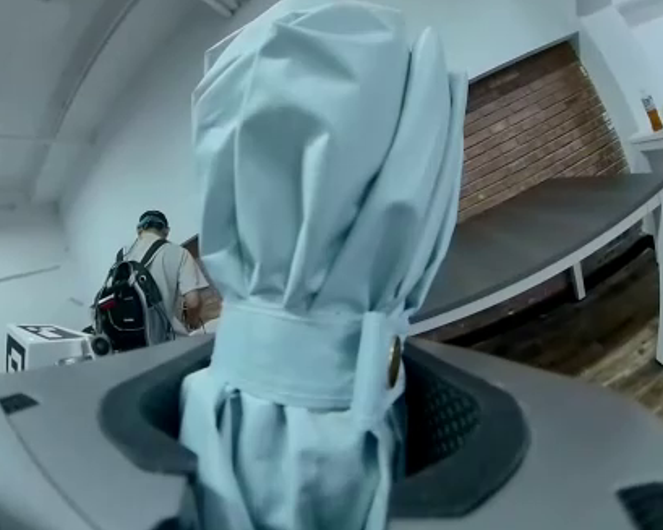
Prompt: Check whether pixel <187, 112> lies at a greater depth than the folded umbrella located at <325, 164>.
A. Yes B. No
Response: A. Yes

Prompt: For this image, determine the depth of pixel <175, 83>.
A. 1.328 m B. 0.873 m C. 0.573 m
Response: A. 1.328 m

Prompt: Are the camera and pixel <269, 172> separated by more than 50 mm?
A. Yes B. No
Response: A. Yes

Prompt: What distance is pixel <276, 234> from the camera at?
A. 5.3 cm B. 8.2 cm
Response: B. 8.2 cm

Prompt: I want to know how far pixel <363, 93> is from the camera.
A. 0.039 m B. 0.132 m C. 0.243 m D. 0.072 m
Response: D. 0.072 m

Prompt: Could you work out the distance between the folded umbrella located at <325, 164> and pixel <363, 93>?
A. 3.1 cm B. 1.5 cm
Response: A. 3.1 cm

